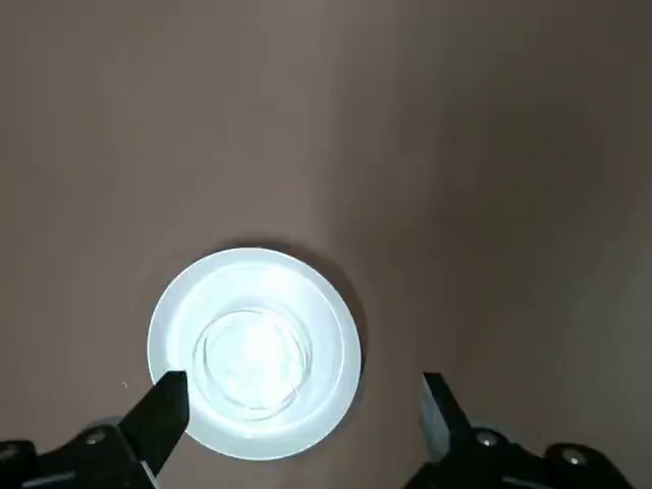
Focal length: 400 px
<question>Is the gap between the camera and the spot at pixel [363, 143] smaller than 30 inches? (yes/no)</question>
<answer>yes</answer>
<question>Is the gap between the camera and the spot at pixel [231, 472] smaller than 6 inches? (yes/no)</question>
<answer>no</answer>
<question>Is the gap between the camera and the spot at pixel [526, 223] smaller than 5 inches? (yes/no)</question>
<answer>no</answer>
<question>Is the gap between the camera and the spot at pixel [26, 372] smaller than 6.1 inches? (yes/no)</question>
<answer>no</answer>
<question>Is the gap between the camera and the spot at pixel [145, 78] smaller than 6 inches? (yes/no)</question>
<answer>no</answer>
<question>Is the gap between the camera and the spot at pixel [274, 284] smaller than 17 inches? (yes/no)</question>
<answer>yes</answer>
